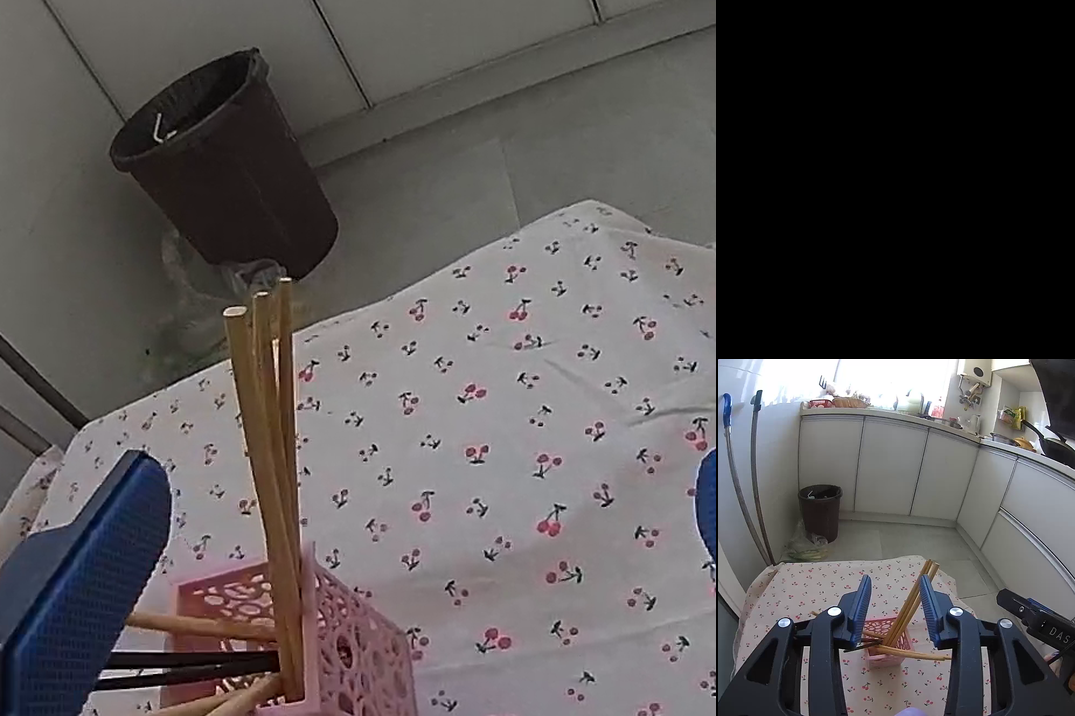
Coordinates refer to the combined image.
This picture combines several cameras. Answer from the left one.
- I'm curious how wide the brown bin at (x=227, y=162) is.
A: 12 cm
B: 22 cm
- B
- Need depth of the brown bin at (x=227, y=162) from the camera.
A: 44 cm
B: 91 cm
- B
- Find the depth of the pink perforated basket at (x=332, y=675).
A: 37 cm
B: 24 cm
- B
